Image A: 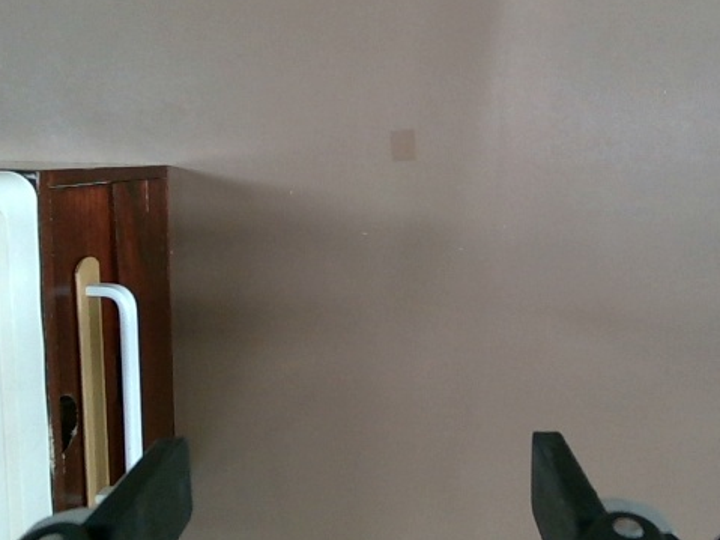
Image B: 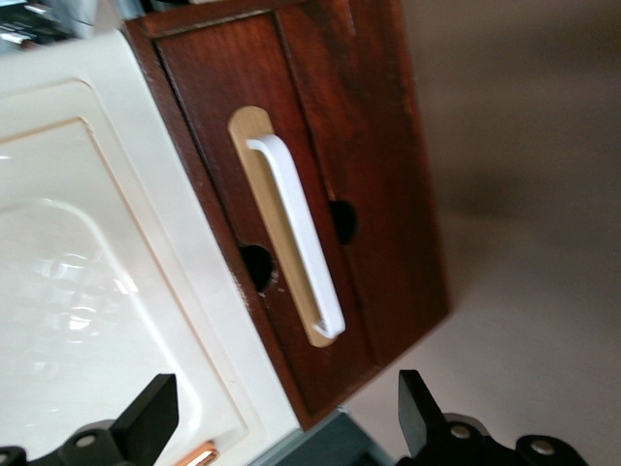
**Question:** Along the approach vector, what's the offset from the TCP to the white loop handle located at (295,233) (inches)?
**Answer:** 4.2 inches.

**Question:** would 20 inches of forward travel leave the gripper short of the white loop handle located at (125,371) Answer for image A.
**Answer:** No.

